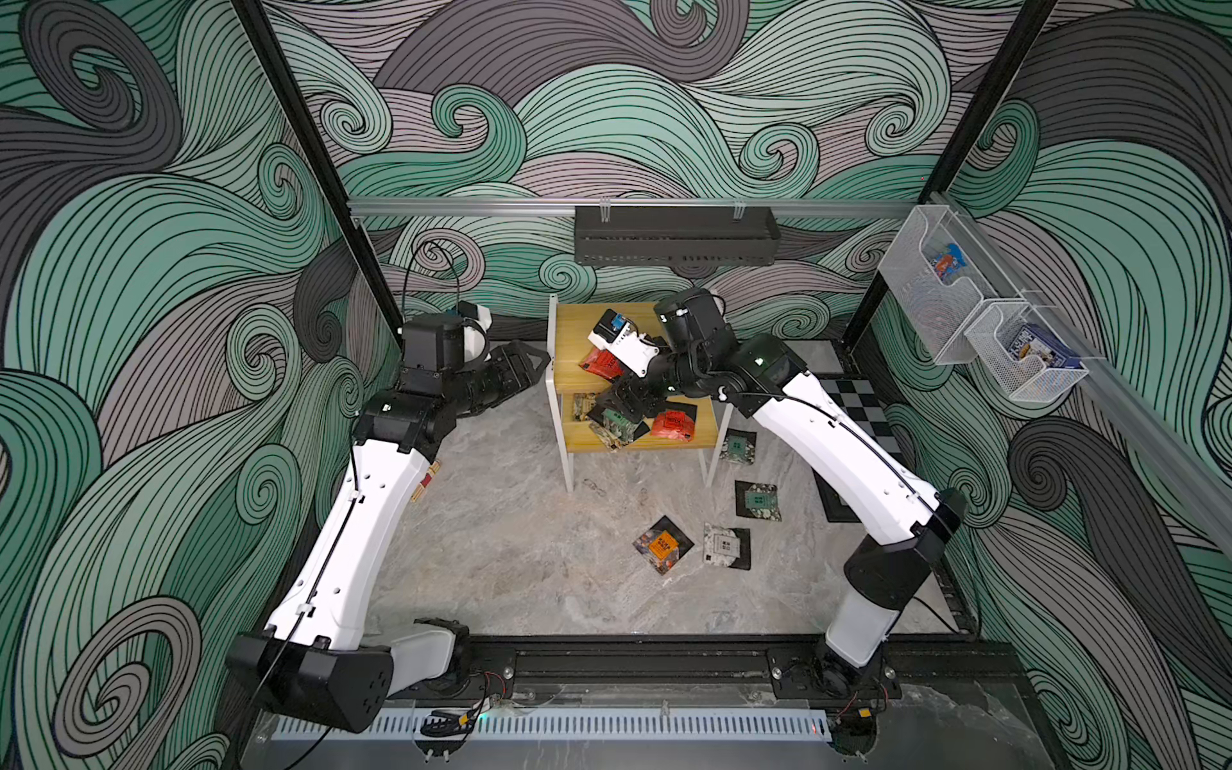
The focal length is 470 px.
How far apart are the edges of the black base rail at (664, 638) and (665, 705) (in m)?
0.093
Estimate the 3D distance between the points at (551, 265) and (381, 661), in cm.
87.4
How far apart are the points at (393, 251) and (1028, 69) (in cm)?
123.7
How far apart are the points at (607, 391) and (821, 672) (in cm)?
55.9
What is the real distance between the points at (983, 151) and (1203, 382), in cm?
51.4
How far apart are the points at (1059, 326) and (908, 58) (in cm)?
49.7
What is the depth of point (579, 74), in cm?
80.7
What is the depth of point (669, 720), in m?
0.712
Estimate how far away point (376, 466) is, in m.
0.451
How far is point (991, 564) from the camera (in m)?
0.818
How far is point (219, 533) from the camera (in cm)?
67.5
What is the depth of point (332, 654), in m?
0.376
